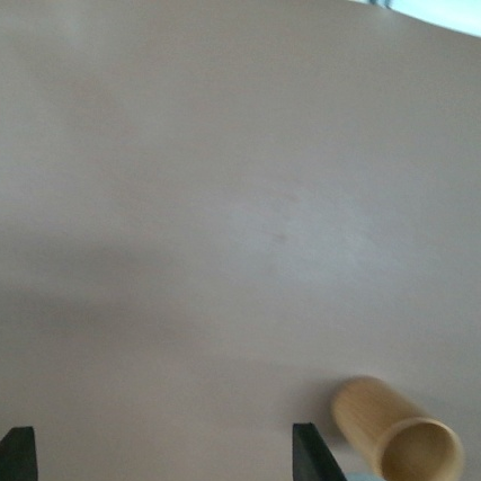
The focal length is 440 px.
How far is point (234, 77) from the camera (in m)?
0.491
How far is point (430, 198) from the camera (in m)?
0.503
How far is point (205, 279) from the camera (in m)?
0.512
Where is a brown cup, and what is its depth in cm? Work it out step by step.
Location: (409, 447)
Edges: (370, 465), (422, 409)
Apparent size = √((422 - 370)² + (465 - 409)²) = 76 px
Physical size ≈ 7.4 cm
Depth = focal length · physical size / apparent size = 440 · 7.4 / 76 = 42.8 cm
